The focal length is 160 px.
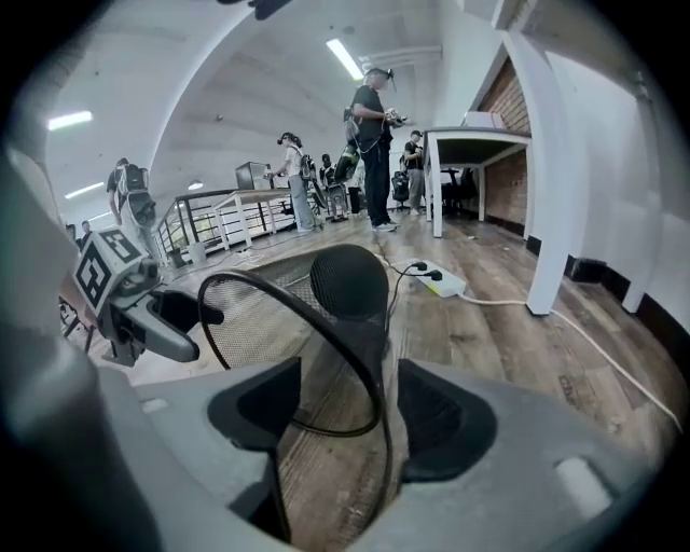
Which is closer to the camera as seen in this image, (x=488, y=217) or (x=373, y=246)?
(x=373, y=246)

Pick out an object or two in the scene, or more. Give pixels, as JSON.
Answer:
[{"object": "wastebasket", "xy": [352, 280]}]

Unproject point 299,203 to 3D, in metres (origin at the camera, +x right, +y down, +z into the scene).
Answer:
(-0.758, -1.160, 2.382)

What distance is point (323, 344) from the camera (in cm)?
34.1

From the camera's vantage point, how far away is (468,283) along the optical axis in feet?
1.550

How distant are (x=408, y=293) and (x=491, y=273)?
14.58 inches

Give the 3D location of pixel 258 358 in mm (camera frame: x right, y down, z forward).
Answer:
(-197, 181, 313)

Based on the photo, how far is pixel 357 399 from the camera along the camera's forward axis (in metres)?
0.221

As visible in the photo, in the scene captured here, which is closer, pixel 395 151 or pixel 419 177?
pixel 419 177

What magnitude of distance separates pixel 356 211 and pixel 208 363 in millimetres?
5314

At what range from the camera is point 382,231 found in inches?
61.28

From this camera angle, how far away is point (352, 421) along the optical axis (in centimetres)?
19.0

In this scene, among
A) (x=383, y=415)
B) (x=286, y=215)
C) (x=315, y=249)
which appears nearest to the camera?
(x=383, y=415)

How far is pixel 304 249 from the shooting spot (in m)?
1.283

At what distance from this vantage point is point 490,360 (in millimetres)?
223

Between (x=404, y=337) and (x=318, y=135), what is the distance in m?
6.612

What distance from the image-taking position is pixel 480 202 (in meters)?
1.639
